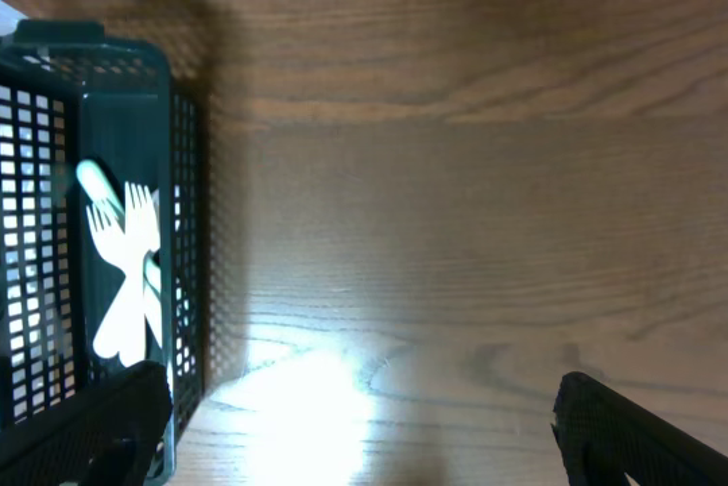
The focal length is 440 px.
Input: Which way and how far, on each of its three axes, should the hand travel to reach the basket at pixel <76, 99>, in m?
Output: 0.227 left / 0.031 up / 0.287 forward
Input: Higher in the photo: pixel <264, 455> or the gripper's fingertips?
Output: the gripper's fingertips
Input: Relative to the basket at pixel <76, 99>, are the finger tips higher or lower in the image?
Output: lower
